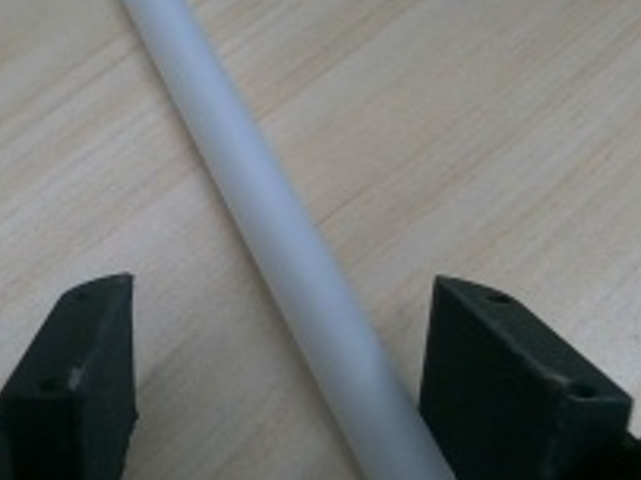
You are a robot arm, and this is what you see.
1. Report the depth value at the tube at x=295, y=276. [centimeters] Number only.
11.8
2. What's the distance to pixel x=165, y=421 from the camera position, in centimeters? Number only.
10.4
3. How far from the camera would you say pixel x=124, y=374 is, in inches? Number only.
3.3
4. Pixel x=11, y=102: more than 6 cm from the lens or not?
Yes.
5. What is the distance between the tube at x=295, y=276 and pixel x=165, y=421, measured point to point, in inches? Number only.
1.3
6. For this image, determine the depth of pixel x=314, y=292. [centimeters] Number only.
11.6
